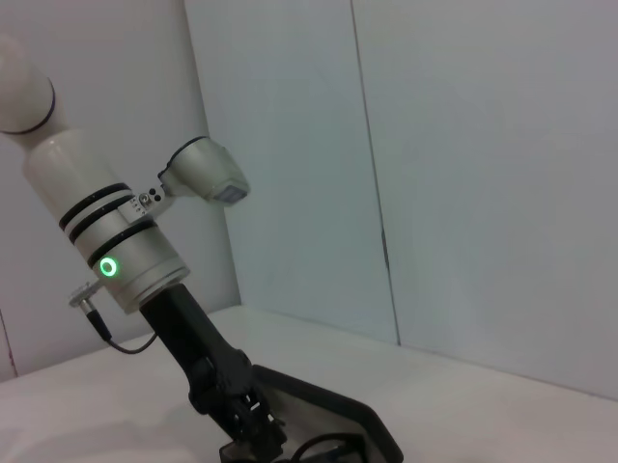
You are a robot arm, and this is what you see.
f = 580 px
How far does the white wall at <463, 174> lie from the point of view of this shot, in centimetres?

61.9 centimetres

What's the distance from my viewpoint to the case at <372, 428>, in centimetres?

44.2 centimetres

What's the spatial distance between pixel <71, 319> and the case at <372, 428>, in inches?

26.3 inches

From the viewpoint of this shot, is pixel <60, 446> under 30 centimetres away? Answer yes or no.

No

